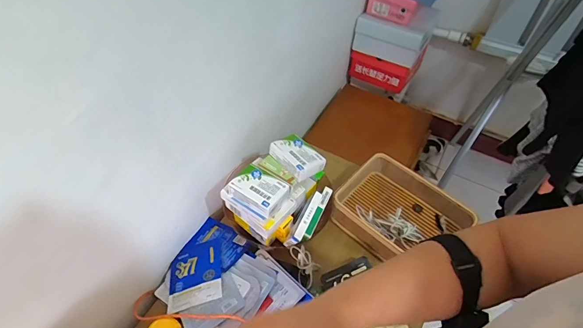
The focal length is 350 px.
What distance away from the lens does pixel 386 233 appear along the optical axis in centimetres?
77.7

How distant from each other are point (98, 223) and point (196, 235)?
0.283 metres

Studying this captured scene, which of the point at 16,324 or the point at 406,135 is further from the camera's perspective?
the point at 406,135

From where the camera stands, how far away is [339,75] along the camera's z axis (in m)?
1.327

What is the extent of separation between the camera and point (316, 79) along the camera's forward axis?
129.0 centimetres

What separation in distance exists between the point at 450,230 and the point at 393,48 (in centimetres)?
68.4

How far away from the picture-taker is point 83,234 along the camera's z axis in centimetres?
54.3

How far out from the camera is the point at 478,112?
157.9 cm

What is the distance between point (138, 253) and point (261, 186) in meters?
0.264

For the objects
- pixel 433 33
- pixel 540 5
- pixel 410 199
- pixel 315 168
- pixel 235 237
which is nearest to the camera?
pixel 315 168

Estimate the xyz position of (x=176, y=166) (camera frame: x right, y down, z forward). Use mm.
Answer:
(-231, 5, 703)

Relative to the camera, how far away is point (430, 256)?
0.350 meters

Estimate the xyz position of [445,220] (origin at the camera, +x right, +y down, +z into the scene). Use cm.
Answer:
(37.4, 13.8, 83.9)

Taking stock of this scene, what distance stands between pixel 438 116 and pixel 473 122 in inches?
6.35

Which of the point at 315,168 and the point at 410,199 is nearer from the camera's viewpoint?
the point at 315,168

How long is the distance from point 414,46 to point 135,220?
41.20 inches

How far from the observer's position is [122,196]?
22.75 inches

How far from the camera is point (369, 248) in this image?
797 mm

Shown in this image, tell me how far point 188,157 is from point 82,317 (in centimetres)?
33.9

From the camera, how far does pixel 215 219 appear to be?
2.780 feet

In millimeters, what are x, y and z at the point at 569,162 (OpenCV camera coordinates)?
(613, -3, 755)

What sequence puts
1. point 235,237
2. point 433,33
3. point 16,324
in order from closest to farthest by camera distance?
point 16,324 → point 235,237 → point 433,33

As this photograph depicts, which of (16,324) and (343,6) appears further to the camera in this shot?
(343,6)
